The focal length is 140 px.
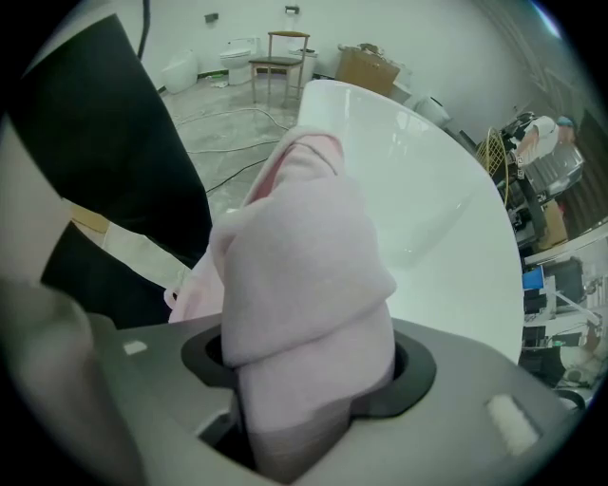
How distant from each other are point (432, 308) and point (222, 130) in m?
1.641

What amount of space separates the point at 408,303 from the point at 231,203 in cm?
99.5

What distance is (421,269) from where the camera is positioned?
1.674 feet

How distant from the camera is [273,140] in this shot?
0.858 metres

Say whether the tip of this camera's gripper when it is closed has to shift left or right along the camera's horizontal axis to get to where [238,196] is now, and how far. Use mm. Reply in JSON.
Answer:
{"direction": "left", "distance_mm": 359}

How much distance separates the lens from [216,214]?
678 millimetres

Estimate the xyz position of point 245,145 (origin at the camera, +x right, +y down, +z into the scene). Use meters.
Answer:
(-0.408, -0.635, 0.812)

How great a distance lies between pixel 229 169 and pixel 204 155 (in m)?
0.261

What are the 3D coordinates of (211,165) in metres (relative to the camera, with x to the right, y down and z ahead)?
(-0.598, -0.471, 0.742)

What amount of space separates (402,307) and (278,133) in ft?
4.290

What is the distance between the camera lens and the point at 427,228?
1.453ft

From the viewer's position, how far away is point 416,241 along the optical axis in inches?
19.29

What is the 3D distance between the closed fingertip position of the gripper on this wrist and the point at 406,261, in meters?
0.622

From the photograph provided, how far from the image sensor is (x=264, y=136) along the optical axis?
0.862 m

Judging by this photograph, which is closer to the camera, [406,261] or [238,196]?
[406,261]

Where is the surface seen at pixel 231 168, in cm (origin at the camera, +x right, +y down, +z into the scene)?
(-45.4, -43.5, 75.2)

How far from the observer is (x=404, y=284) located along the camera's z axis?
56.2cm

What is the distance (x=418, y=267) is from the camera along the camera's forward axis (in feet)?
1.709

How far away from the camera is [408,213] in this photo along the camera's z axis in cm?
41.2

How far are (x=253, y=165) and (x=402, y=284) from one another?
1.020 meters

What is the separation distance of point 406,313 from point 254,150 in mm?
1238
